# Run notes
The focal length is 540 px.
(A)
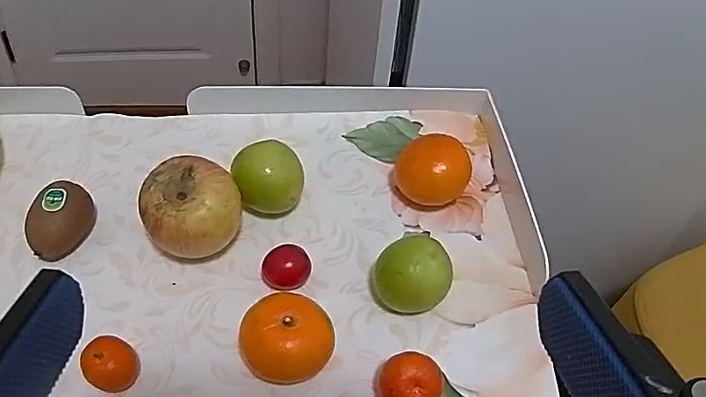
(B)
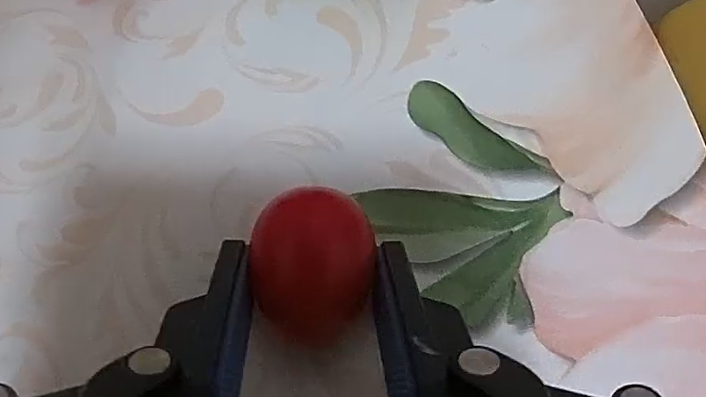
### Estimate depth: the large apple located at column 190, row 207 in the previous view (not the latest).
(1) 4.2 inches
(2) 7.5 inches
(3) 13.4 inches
(3)

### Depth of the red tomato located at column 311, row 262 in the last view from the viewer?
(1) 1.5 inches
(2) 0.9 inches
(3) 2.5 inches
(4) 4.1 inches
(4)

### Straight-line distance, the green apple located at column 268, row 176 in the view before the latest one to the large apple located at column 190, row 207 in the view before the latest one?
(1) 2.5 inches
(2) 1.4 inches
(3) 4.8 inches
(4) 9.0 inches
(1)

